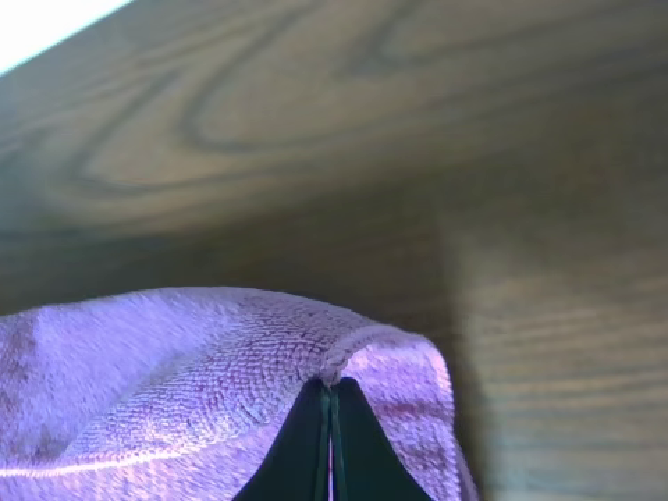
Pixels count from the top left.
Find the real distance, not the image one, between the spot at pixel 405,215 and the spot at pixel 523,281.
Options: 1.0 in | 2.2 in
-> 2.2 in
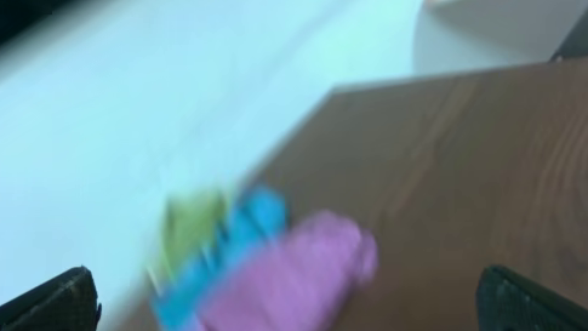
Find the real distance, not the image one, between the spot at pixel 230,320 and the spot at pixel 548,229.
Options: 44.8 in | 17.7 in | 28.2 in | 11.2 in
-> 11.2 in
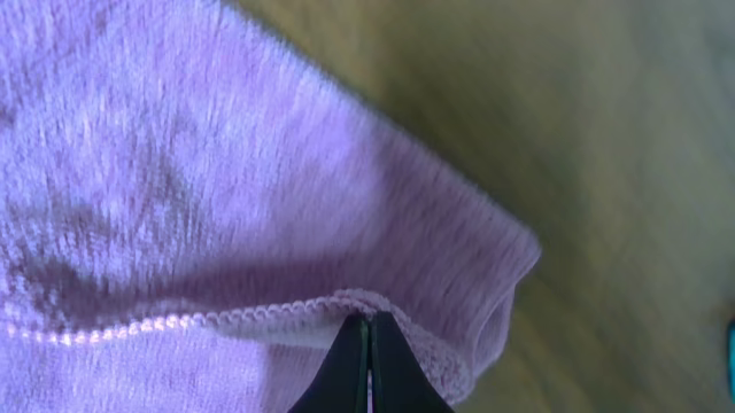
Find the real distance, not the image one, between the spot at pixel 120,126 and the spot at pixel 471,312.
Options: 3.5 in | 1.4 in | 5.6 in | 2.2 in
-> 5.6 in
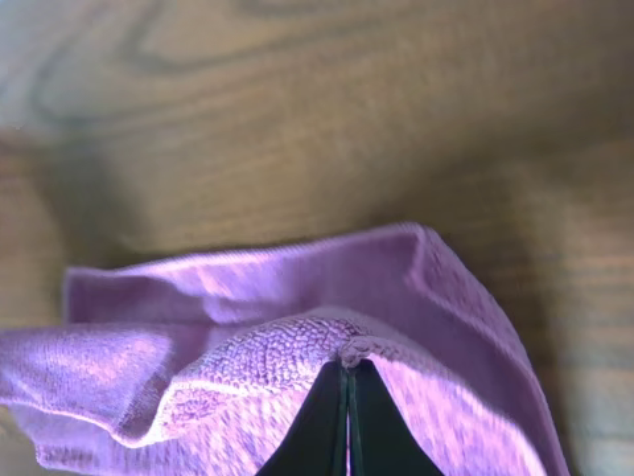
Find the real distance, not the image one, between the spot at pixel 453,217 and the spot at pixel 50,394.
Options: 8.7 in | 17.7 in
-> 8.7 in
